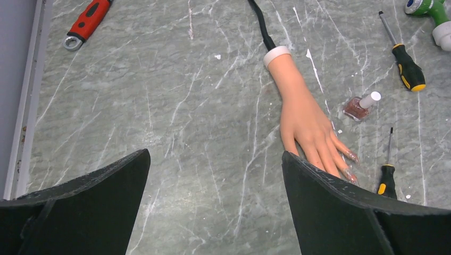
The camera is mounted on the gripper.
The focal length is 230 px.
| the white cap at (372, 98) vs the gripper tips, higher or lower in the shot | higher |
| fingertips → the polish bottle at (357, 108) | 33 centimeters |
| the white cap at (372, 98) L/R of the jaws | right |
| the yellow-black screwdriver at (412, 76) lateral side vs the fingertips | right |
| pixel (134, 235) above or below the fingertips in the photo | below |
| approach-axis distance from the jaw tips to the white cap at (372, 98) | 18 centimeters |
